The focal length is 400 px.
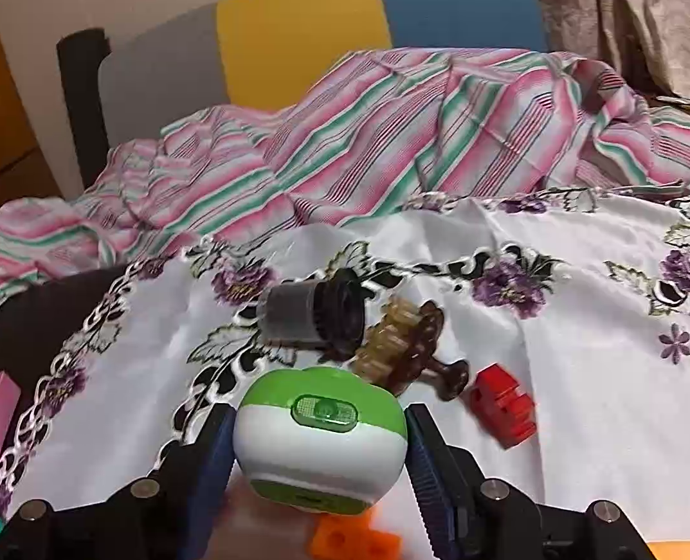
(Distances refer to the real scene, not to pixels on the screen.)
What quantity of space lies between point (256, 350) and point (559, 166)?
0.424 metres

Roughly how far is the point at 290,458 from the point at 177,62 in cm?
98.6

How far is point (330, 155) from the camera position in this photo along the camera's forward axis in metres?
0.601

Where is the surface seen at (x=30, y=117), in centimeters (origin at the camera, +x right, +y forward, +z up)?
(-115.3, 103.6, 64.3)

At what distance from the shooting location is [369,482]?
3.72 inches

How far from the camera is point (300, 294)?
0.853 feet

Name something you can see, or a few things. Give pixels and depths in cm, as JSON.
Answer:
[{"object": "orange block", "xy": [354, 543], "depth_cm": 14.8}, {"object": "dark cylinder", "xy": [308, 312], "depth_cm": 25.3}, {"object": "red block", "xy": [503, 406], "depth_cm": 19.3}]

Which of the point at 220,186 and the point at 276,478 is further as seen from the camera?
the point at 220,186

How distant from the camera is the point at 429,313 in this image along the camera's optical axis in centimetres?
21.5

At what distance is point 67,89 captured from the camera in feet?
2.887

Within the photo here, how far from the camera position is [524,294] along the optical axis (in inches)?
11.29

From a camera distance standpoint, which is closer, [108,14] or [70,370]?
[70,370]

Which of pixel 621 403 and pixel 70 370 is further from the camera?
pixel 70 370

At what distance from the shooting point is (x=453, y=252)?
33.9 centimetres

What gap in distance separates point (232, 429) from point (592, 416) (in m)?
0.210

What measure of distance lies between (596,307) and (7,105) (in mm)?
1664

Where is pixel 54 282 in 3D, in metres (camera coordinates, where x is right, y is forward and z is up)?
(-0.424, 0.467, 0.004)

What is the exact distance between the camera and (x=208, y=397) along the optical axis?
25.0cm
